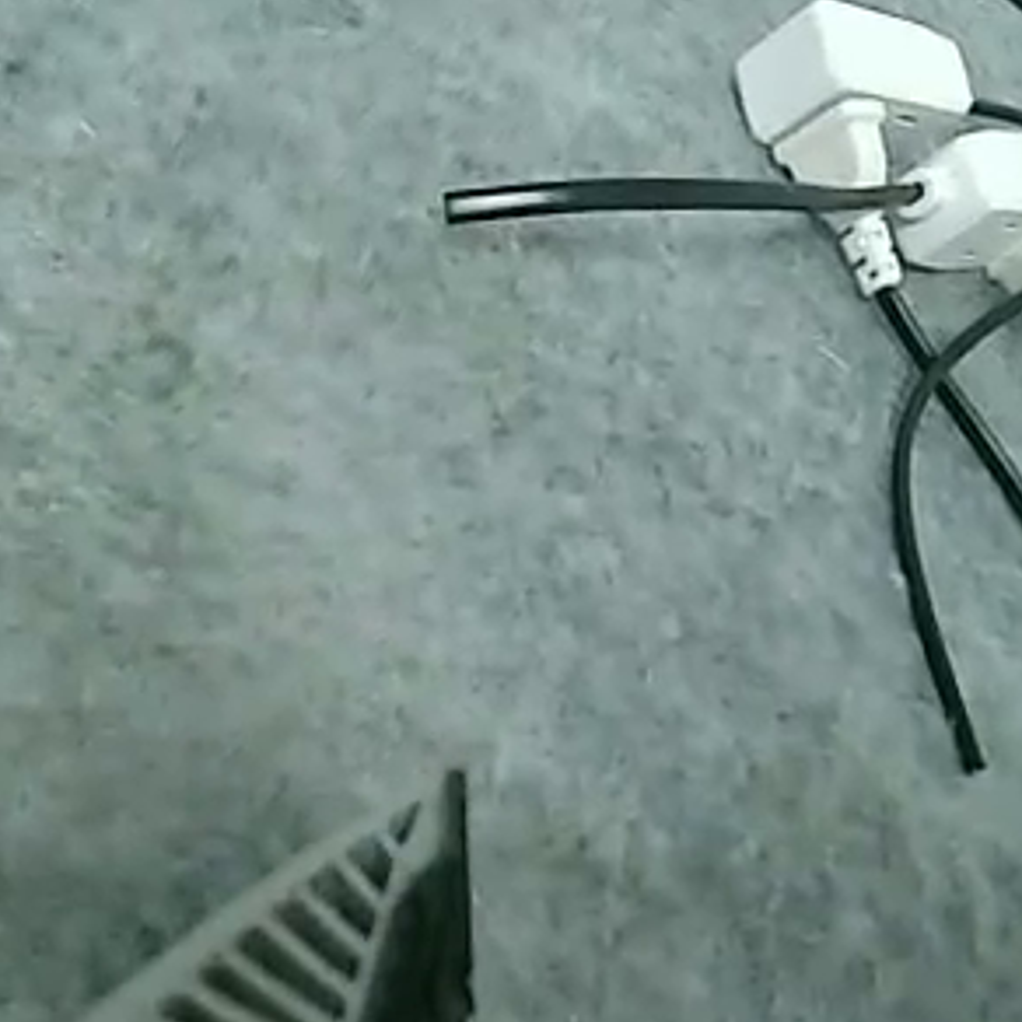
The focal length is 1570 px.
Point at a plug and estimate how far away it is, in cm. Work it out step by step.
Location: (1002, 208)
Edges: (978, 266), (1013, 130)
Size in the image = sqrt((1013 - 978)^2 + (266 - 130)^2) = 140 px
Actual size ≈ 3.2 cm
Distance from the camera = focal length * actual size / size in the image = 1570 * 3.2 / 140 = 35.9 cm
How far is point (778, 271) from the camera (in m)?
0.33
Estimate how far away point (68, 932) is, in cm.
18.1
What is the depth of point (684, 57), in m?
0.35
